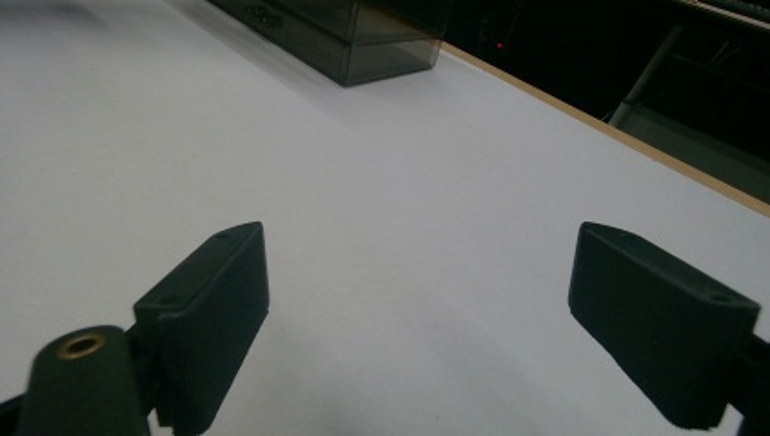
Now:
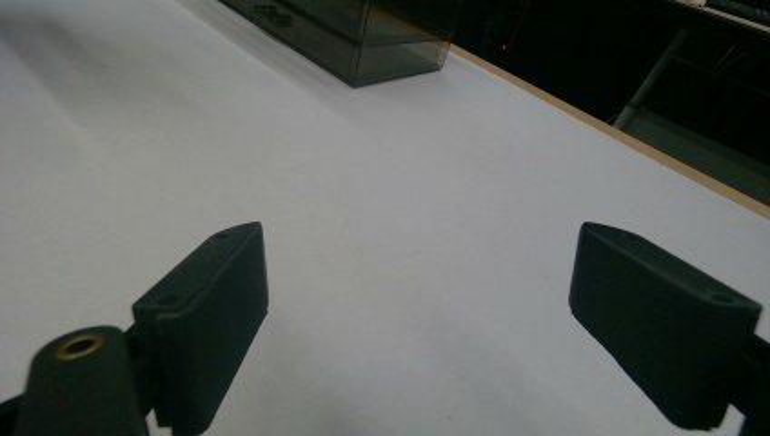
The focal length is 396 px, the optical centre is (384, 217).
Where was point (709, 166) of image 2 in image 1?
[705, 162]
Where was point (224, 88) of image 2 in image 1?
[212, 89]
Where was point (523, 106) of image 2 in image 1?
[518, 104]
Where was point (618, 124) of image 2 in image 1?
[614, 121]
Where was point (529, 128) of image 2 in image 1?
[523, 126]
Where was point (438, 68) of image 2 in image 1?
[430, 66]
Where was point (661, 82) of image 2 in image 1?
[657, 79]
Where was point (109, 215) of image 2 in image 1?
[90, 222]
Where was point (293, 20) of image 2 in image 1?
[283, 20]
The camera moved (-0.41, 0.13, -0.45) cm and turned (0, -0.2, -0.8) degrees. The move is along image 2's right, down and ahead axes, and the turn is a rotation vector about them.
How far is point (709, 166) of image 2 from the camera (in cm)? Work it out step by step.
In image 1: (705, 162)
Lens distortion: small
Corrected for the turn = (705, 162) rotated by (0, 0.2, 0.8) degrees = (708, 166)
Parallax in x = 708 - 709 = -1 px, too small to triangulate
Depth ≈ 141.2 cm
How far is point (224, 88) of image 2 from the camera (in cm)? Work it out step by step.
In image 1: (212, 89)
Lens distortion: small
Corrected for the turn = (212, 89) rotated by (0, 0.2, 0.8) degrees = (215, 87)
Parallax in x = 215 - 224 = -9 px, too small to triangulate
Depth ≈ 28.8 cm
